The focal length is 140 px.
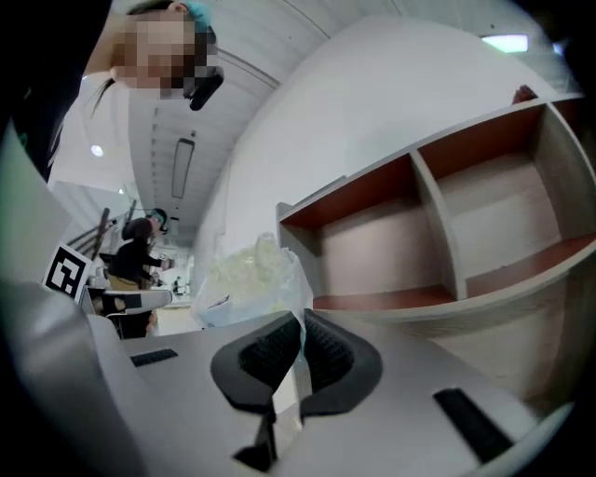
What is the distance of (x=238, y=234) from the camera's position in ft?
3.028

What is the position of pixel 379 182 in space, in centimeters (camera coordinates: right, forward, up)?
(14.3, 22.4, 10.8)

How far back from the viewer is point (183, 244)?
3.634m

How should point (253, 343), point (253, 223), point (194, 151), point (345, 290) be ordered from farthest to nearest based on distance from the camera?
point (194, 151), point (253, 223), point (345, 290), point (253, 343)

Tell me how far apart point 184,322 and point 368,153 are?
128.0 centimetres

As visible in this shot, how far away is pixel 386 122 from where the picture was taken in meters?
0.300

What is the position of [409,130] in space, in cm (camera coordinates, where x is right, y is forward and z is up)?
(28.4, 25.4, 29.1)

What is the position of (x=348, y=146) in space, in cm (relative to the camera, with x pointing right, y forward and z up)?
(15.4, 38.9, 30.6)

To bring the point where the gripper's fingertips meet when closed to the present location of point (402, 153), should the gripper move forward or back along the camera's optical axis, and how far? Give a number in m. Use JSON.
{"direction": "forward", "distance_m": 0.055}

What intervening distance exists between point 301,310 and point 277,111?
1.304m

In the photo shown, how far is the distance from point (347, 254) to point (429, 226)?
0.199 m

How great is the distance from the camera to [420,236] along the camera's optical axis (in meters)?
0.237

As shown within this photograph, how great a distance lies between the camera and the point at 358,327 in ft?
0.253

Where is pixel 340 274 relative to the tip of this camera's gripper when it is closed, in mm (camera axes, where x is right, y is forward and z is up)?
(111, 251, -33)

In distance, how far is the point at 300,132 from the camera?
58.7cm

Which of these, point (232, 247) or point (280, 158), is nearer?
point (280, 158)

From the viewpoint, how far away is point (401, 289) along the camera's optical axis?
0.251 m

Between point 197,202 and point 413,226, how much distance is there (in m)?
3.570

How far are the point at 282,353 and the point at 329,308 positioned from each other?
175mm

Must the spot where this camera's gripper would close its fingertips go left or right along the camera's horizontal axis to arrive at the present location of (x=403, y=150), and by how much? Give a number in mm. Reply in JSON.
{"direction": "right", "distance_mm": 161}

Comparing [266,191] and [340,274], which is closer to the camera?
[340,274]

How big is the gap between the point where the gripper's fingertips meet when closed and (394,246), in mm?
273

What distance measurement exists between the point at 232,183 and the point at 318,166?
1.179 metres

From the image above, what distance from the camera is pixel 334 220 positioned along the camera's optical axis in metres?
0.383

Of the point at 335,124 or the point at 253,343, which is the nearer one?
the point at 253,343

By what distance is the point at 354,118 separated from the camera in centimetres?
37.9

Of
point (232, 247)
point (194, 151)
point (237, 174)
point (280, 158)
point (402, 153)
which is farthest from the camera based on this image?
point (194, 151)
